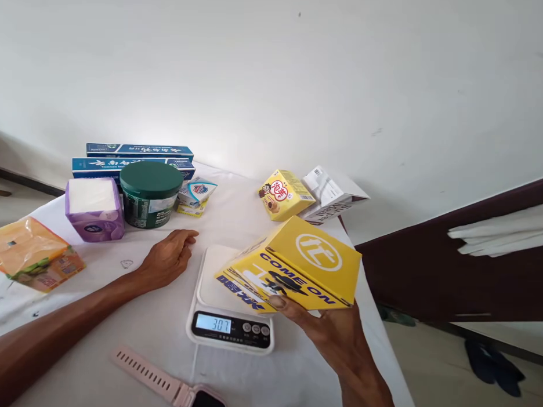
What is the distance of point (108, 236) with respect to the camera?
0.838 feet

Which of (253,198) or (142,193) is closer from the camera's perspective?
(142,193)

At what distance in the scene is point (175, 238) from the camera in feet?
0.95

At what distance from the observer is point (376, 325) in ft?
1.50

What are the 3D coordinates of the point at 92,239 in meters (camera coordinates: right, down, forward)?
(-0.303, 0.086, 0.241)

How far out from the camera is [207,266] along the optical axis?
30.8cm

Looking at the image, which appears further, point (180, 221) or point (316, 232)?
point (180, 221)

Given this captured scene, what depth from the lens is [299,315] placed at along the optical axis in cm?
23.0

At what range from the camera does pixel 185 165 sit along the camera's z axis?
0.37 m

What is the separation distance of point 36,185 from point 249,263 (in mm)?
1352

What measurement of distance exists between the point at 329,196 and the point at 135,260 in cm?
45.4

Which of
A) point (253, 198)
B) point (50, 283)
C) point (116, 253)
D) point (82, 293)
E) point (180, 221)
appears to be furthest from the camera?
point (253, 198)

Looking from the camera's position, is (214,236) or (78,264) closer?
(78,264)

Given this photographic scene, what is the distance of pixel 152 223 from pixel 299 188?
366mm

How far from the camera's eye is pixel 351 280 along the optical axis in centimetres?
24.0

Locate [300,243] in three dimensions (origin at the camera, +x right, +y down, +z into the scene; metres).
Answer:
(0.028, 0.060, 0.240)

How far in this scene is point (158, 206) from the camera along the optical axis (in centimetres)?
27.6

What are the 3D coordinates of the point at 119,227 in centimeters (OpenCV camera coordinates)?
(-24.8, 5.6, 25.0)

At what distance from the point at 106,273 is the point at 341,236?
597 mm

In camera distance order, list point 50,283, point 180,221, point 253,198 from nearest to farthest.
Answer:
point 50,283 < point 180,221 < point 253,198

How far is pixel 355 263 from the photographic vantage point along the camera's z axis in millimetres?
266

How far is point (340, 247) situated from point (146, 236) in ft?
1.04

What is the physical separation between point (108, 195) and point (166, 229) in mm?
163
